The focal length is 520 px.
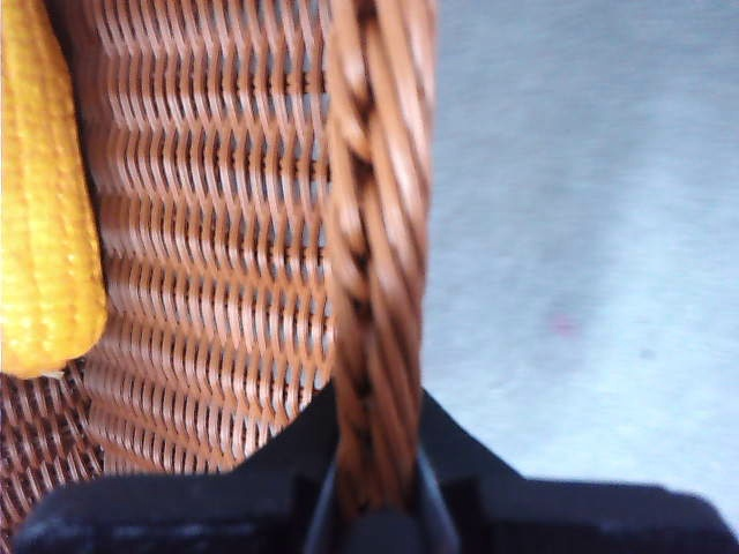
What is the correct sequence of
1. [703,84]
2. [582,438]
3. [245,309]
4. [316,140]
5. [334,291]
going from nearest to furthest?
[334,291], [316,140], [245,309], [703,84], [582,438]

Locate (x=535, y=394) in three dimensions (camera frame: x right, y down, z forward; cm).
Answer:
(7.5, 5.7, 25.0)

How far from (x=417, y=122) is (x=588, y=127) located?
0.169 metres

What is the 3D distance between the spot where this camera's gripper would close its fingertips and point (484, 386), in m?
0.141

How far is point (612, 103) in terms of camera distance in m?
0.212

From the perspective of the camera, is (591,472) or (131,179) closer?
(131,179)

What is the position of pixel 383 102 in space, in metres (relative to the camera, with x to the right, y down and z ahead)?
(0.001, -0.024, 0.073)

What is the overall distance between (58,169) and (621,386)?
252 mm

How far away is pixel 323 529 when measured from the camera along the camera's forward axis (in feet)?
0.240

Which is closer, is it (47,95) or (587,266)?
(47,95)

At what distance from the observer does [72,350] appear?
0.196m

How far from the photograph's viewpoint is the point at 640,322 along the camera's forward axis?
0.233 m

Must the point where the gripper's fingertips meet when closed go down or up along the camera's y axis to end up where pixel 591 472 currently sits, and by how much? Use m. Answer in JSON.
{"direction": "down", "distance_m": 0.067}

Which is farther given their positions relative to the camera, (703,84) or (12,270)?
(703,84)

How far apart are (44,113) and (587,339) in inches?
9.40

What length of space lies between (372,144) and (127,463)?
0.658 ft

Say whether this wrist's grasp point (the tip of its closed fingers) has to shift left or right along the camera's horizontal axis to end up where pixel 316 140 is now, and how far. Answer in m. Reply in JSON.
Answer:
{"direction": "left", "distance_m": 0.020}

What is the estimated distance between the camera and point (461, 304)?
0.244 meters

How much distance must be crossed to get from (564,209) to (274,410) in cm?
14.6

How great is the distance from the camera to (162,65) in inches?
7.15

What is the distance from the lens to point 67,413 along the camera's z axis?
0.230m

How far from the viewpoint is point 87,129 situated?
0.201m

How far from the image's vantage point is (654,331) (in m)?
0.234

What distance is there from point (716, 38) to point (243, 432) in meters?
0.233

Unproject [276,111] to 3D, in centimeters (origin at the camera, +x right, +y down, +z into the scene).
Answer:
(-3.3, -5.2, 16.7)

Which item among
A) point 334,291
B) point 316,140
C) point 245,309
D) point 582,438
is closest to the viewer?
point 334,291

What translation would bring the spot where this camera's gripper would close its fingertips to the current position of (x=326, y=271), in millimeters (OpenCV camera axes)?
(-18, -31, 45)
